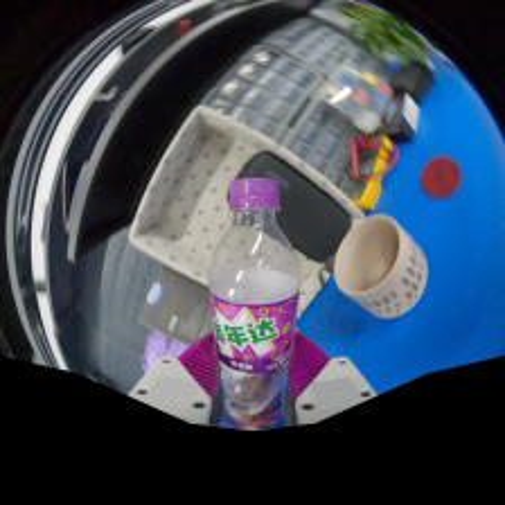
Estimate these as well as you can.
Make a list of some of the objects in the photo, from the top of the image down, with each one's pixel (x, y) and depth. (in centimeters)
- yellow multimeter: [366, 190], 29.0 cm
- white polka dot basket: [183, 215], 35.3 cm
- black case: [312, 222], 30.8 cm
- beige cup: [377, 264], 22.0 cm
- gray box: [176, 305], 36.4 cm
- purple plastic bag: [158, 346], 38.8 cm

